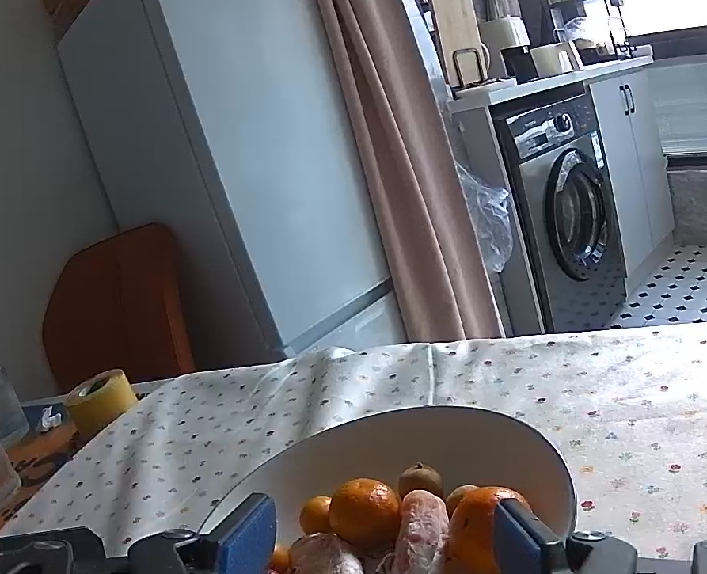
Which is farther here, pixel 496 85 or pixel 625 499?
pixel 496 85

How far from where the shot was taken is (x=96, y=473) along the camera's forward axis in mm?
489

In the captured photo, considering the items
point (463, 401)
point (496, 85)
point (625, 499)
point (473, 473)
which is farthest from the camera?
point (496, 85)

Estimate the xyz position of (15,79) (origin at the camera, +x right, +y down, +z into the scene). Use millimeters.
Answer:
(-823, -532, 1218)

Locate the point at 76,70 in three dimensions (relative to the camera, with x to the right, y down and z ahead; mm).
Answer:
(-664, -540, 1251)

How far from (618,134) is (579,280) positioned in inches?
26.50

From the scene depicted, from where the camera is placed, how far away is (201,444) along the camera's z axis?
493 mm

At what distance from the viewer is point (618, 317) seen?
1.958m

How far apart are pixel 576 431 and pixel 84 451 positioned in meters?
0.454

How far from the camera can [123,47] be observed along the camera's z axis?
106.8 centimetres

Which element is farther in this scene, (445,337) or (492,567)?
(445,337)

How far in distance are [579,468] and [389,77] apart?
3.505 feet

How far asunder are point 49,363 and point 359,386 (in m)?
1.080

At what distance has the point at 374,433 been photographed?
1.186 feet

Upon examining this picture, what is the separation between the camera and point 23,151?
4.090 feet

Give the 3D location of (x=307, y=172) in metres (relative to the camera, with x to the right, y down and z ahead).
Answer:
(-0.091, -0.229, 1.159)

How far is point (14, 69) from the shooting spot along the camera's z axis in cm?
121.5

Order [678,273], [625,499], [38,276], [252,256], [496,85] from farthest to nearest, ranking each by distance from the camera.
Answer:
1. [678,273]
2. [496,85]
3. [38,276]
4. [252,256]
5. [625,499]

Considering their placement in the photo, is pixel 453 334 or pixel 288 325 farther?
pixel 453 334

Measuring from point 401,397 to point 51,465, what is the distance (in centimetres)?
39.1

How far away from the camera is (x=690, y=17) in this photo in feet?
6.901

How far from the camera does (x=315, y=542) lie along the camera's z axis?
294 mm

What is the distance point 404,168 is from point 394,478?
0.975 m
